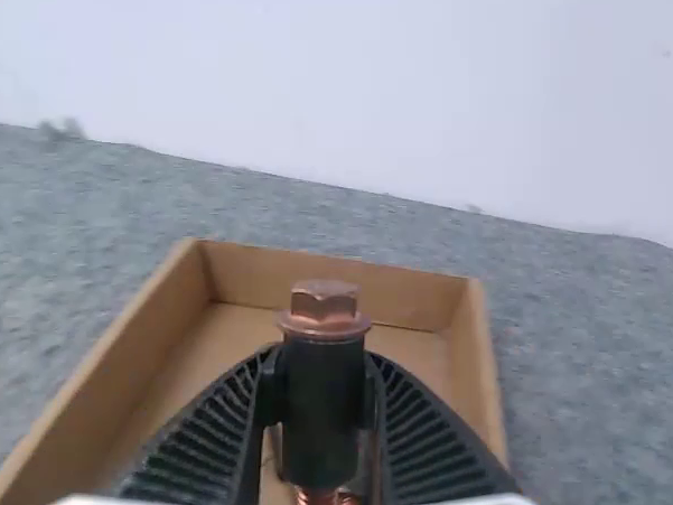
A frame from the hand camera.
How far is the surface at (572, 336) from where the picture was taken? Approximately 11.0 inches
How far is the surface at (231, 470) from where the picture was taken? Approximately 3.3 inches
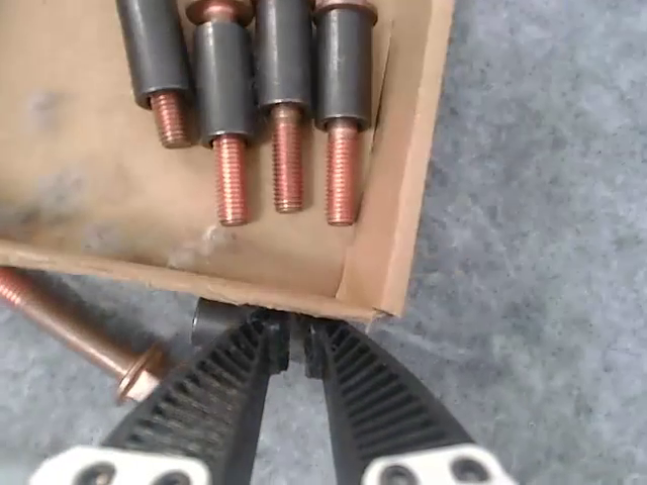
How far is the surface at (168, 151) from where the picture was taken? Approximately 5.9 inches
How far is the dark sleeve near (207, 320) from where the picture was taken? Approximately 5.1 inches
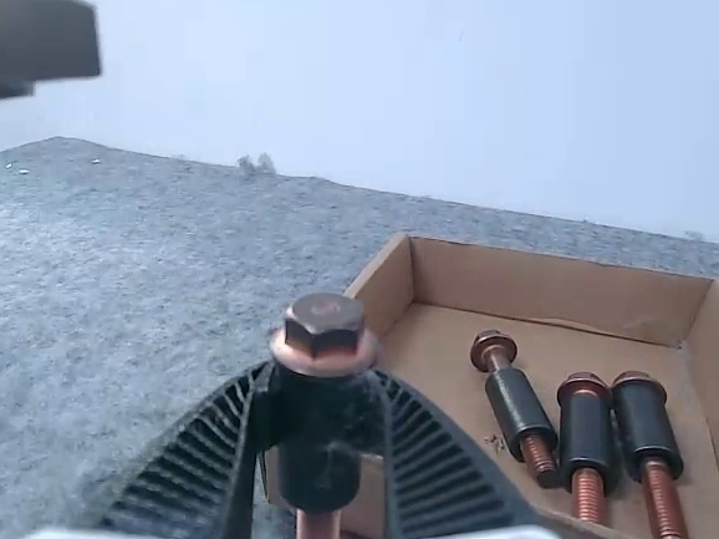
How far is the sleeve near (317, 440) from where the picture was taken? Approximately 4.5 inches
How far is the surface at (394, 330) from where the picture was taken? Approximately 11.3 inches
